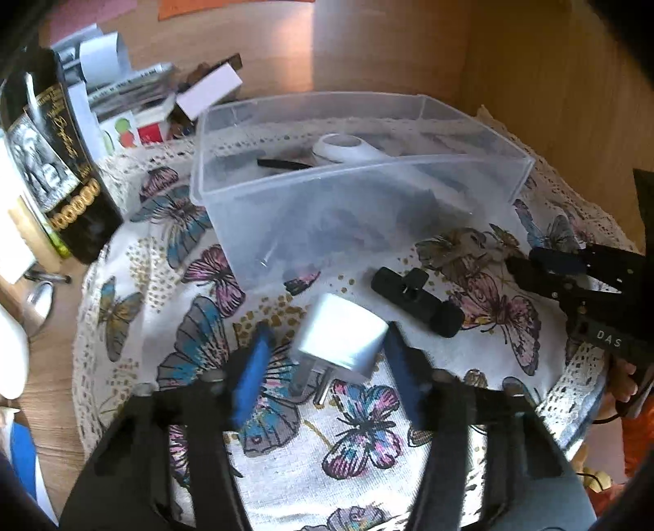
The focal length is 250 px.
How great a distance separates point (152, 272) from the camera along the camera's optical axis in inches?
5.73

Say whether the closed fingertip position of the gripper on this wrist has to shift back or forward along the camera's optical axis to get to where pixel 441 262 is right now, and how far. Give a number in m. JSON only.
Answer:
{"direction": "forward", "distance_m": 0.034}

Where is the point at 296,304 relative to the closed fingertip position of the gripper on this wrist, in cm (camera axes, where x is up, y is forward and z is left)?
(1.2, 0.7, 1.7)

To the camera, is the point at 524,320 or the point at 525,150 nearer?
the point at 524,320

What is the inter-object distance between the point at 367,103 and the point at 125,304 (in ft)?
0.95

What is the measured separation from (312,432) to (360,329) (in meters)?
0.06

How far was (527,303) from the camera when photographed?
0.14 m

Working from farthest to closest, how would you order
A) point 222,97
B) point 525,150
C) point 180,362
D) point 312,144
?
point 525,150 → point 312,144 → point 222,97 → point 180,362

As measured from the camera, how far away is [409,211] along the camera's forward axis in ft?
0.47

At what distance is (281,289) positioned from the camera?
14.4 centimetres

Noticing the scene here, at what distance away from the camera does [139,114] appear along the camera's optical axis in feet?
0.51

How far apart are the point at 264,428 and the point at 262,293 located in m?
0.08

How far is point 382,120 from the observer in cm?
26.5

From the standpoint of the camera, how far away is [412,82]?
34.2 cm

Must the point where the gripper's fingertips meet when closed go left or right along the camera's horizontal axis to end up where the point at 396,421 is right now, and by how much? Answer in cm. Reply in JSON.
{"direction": "right", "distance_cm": 3.3}

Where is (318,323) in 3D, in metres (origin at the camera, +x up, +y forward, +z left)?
(-0.023, 0.095, 0.004)

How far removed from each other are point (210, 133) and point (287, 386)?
235 mm

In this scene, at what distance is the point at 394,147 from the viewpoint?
0.915ft

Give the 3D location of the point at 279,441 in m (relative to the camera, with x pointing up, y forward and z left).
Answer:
(-0.081, 0.092, 0.022)

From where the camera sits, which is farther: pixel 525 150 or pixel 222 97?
pixel 525 150

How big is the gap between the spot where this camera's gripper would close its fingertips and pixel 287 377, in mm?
34

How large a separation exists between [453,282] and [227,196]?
145 millimetres

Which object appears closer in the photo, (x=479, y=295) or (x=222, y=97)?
(x=479, y=295)

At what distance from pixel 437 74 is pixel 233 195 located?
480mm

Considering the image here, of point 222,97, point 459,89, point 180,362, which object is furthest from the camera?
point 459,89

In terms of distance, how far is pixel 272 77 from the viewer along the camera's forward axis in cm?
27.1

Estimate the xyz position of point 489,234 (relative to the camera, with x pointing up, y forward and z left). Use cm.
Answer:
(2.6, 18.8, -14.3)
